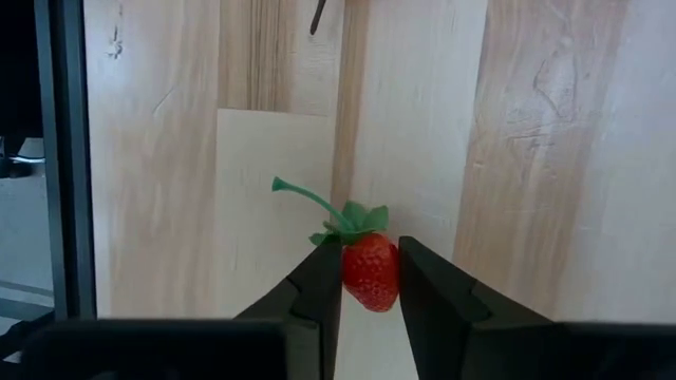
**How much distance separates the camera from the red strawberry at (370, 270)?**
It's roughly 10.0 cm from the lens.

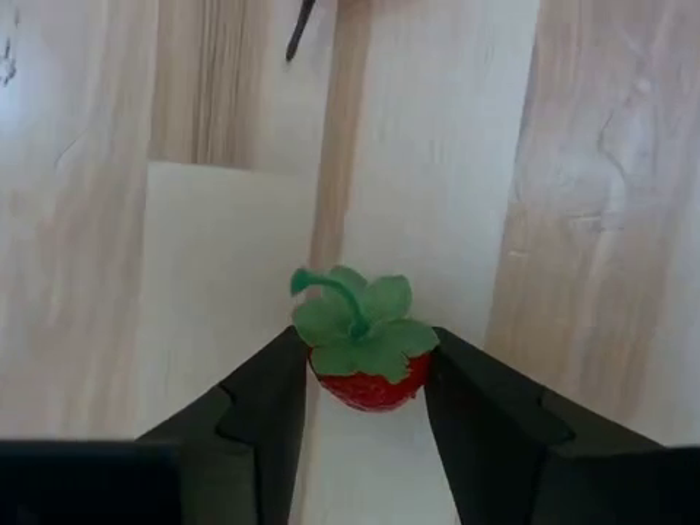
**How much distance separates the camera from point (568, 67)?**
It's roughly 10.5 cm from the lens.

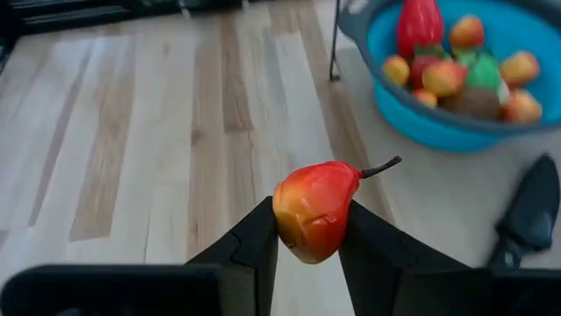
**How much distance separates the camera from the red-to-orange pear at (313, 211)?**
It's roughly 8.6 cm from the lens.

